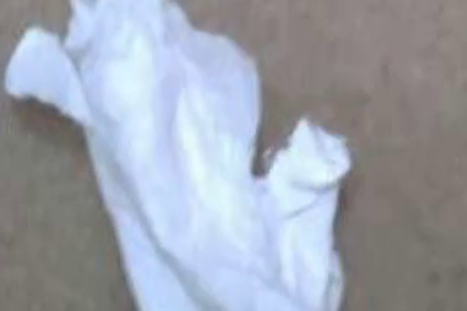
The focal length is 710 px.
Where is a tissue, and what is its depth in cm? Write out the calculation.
Position in the image: (207, 226)
Edges: (129, 284), (347, 173)
Size in pixels = sqrt((347 - 129)^2 + (284 - 173)^2) = 245 px
Physical size: about 7.7 cm
Distance from the camera = focal length * physical size / size in pixels = 710 * 7.7 / 245 = 22.3 cm
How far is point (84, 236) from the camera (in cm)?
22.8
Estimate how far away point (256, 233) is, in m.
0.23
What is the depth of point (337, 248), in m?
0.24
